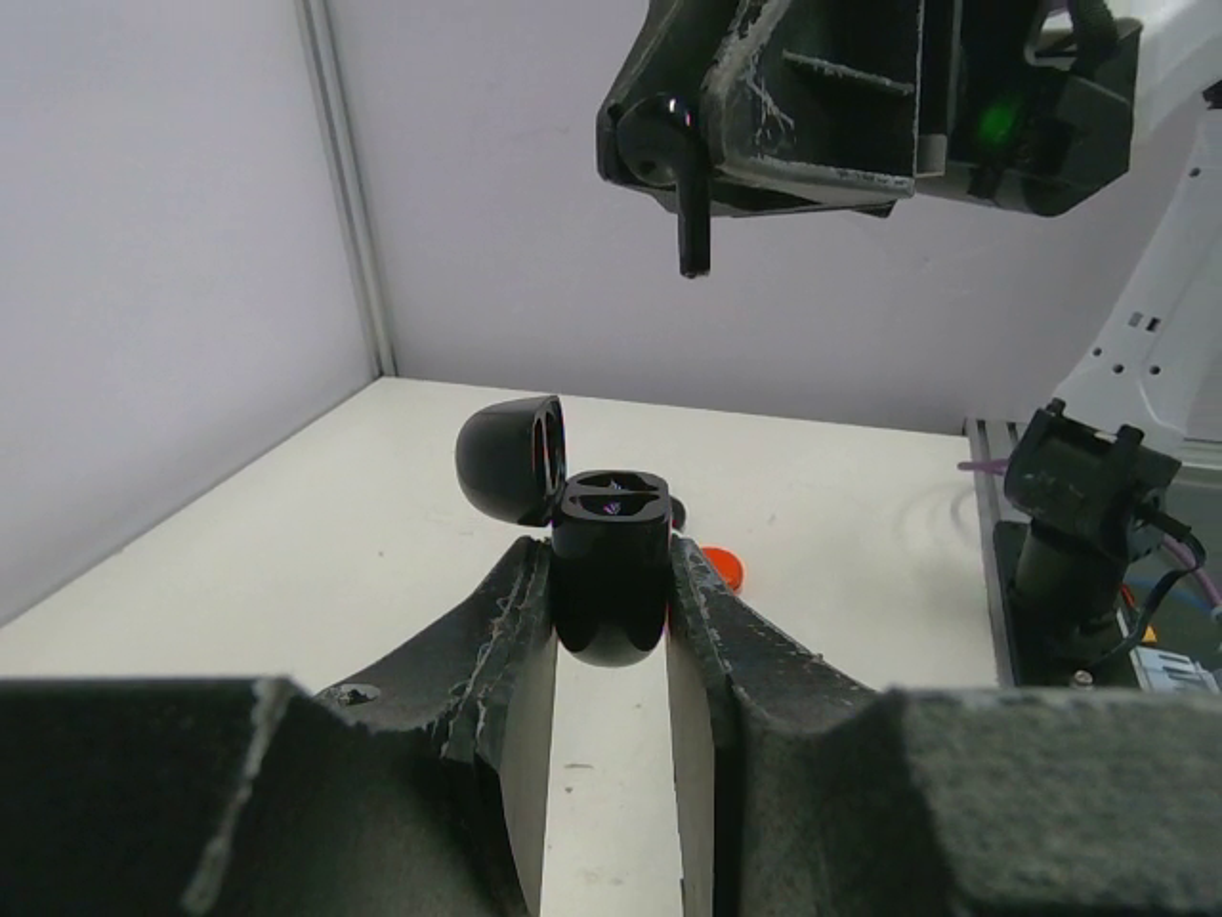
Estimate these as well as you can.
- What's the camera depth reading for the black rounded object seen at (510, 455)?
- The camera is 0.125 metres from the black rounded object seen at (510, 455).
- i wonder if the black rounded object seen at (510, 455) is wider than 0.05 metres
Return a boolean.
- false
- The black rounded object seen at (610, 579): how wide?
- Close to 0.020 metres.
